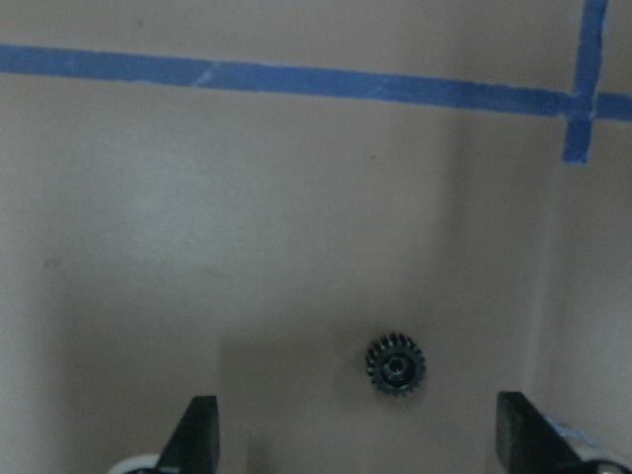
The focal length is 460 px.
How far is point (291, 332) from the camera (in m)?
0.176
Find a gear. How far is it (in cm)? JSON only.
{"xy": [396, 362], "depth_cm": 17.4}
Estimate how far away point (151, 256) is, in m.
0.171
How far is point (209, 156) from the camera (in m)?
0.168
